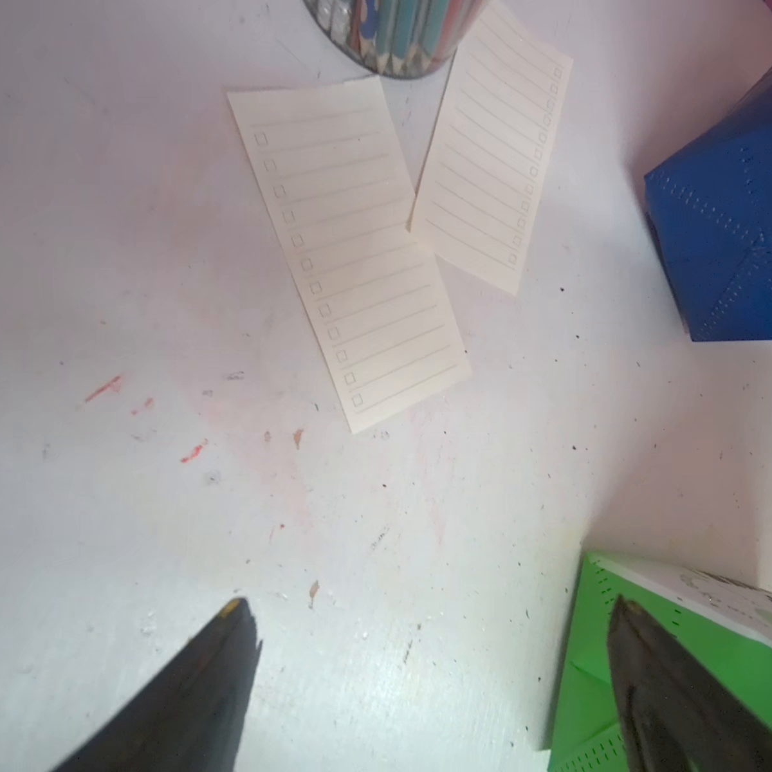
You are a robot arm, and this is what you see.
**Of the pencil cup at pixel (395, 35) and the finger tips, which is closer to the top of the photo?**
The pencil cup at pixel (395, 35) is closer to the top edge than the finger tips.

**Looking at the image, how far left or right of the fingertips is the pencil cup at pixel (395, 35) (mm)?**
Seen from the wrist camera, the pencil cup at pixel (395, 35) is offset from the fingertips by 13 millimetres to the left.

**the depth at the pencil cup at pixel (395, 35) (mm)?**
From where the picture was taken, the pencil cup at pixel (395, 35) is about 180 millimetres away.

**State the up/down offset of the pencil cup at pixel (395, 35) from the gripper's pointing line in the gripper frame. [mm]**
In the wrist camera image, the vertical offset of the pencil cup at pixel (395, 35) from the gripper's pointing line is 127 millimetres up.

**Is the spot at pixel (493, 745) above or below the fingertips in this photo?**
In the photo, the spot at pixel (493, 745) is below the fingertips.

